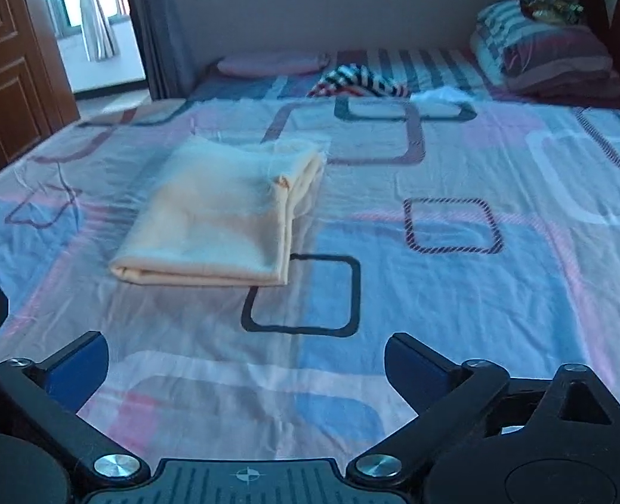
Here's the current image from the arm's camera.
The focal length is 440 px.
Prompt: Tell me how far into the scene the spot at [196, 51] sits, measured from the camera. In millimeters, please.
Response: Roughly 2172 mm.

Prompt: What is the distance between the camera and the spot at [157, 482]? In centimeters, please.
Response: It's about 5.3 cm away.

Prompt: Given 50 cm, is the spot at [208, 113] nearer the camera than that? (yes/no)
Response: No

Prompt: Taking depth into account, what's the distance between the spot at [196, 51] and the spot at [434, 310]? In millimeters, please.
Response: The distance is about 2232 mm.

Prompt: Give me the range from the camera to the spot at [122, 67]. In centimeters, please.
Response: About 360.4 cm from the camera.

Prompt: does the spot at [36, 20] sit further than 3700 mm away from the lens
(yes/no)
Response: No

